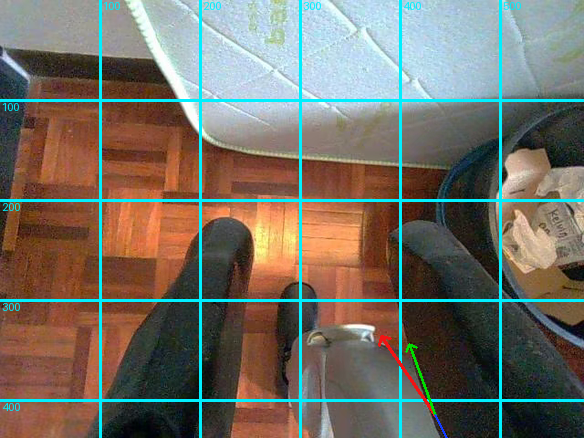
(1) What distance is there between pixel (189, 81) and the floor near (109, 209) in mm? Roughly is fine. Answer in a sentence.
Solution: I'd say 350 millimetres.
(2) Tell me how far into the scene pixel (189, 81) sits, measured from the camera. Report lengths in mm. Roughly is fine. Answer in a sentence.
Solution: I'd say 436 millimetres.
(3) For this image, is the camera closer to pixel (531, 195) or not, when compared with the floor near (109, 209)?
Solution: Yes.
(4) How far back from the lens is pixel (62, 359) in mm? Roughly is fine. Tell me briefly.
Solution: 633 millimetres or so.
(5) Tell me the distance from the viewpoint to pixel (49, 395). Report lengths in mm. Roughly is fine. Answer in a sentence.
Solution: Pixel (49, 395) sits about 625 millimetres away.
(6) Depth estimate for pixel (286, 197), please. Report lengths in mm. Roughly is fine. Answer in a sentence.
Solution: Its depth is about 700 millimetres.
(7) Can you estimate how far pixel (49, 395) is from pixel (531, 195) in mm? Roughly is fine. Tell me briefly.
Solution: Close to 852 millimetres.
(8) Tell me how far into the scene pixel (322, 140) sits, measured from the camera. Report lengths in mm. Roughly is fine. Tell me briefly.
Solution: Approximately 616 millimetres.
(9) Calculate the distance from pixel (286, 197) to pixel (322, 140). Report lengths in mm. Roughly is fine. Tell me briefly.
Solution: ~138 millimetres
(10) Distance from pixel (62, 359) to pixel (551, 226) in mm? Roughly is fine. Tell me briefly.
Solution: Close to 835 millimetres.
